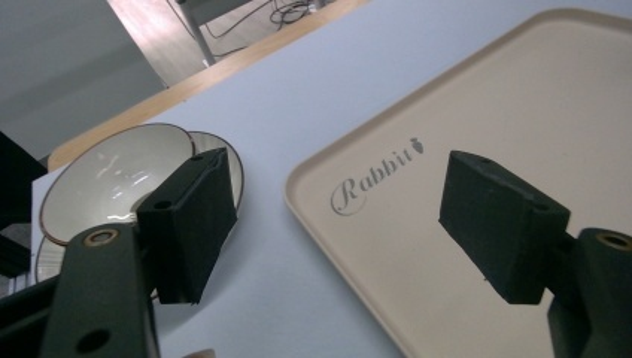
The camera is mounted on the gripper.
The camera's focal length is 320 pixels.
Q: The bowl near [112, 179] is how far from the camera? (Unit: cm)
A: 26.4 centimetres.
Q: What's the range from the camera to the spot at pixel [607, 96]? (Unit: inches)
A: 10.7 inches.
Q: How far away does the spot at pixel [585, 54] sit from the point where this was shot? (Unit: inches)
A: 12.2 inches.
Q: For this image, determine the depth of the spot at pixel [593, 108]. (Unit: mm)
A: 268 millimetres.
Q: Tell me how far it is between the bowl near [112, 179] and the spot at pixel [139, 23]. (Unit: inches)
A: 114.0 inches.
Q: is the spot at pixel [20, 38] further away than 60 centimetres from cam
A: Yes.
